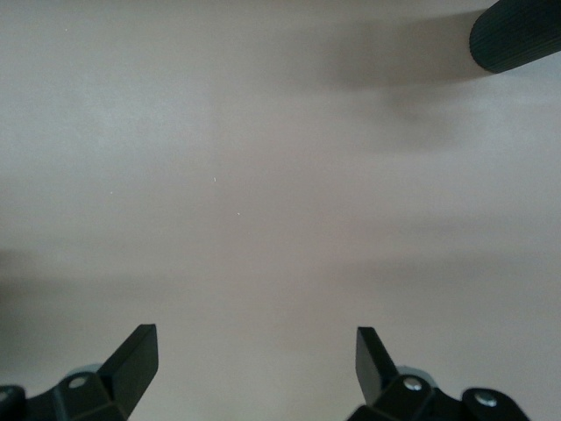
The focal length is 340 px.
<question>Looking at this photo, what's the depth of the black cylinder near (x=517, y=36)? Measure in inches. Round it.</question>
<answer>15 in</answer>
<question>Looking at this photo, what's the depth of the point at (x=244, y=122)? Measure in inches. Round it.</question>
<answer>21 in</answer>
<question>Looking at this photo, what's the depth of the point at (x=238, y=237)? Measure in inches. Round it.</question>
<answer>22 in</answer>
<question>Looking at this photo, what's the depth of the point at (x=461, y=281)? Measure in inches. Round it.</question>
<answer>23 in</answer>
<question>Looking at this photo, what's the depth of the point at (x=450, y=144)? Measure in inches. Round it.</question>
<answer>21 in</answer>
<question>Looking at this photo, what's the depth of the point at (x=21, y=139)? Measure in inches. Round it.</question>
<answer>21 in</answer>
